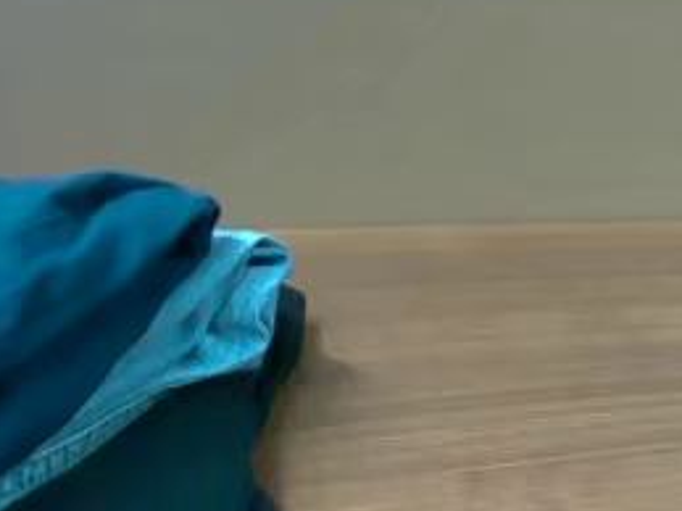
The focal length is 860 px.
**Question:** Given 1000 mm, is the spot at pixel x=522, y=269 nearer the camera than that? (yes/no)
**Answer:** Yes

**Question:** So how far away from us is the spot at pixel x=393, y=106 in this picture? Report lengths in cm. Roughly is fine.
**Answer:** About 60 cm from the camera.

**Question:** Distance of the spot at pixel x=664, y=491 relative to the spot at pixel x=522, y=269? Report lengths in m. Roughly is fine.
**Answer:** Somewhere around 0.22 m.

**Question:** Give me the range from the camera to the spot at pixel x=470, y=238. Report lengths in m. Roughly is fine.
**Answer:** That's 0.61 m.

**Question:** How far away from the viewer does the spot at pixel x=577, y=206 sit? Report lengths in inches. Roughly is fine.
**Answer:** It's 25 in away.

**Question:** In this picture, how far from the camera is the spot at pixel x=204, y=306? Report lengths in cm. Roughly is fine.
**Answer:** The camera is 39 cm from the spot at pixel x=204, y=306.

